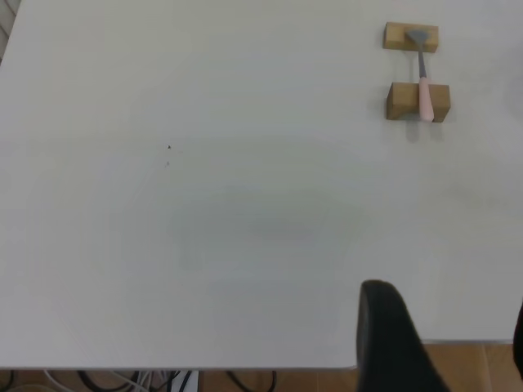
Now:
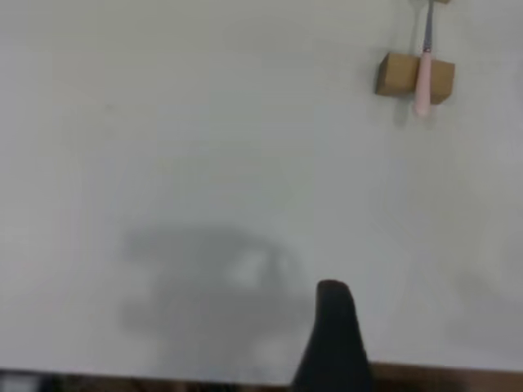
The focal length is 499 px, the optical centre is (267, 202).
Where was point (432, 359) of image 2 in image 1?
[482, 337]
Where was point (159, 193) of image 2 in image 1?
[211, 209]
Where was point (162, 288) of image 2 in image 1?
[218, 287]
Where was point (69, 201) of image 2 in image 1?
[136, 221]
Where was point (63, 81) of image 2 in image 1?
[131, 132]
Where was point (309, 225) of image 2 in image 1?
[345, 225]
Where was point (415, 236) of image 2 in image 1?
[443, 227]
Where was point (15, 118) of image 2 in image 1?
[92, 161]
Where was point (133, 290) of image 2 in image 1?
[192, 290]
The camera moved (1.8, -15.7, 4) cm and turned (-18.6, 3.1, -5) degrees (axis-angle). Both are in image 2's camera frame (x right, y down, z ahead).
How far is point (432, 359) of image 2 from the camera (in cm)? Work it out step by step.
Same point in image 1: (482, 337)
Lens distortion: small
Without the rotation = (482, 337) rotated by (18.6, -3.1, 5) degrees = (438, 187)
Shift in y = 187 - 359 = -172 px
Pixels from centre = 187 - 202 = -15 px
Depth = (focal length * move down - pixels from centre * move ahead) / shift = (499 * (-15.7) - (-15) * 4) / (-172) = (-7834.3 - (-60)) / (-172) = -7774.3 / (-172) = 45.2 cm
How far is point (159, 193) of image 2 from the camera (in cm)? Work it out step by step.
Same point in image 1: (211, 209)
Lens distortion: small
Without the rotation = (211, 209) rotated by (18.6, -3.1, 5) degrees = (187, 35)
Shift in y = 35 - 193 = -158 px
Pixels from centre = 35 - 202 = -167 px
Depth = (focal length * move down - pixels from centre * move ahead) / shift = (499 * (-15.7) - (-167) * 4) / (-158) = (-7834.3 - (-668)) / (-158) = -7166.3 / (-158) = 45.4 cm
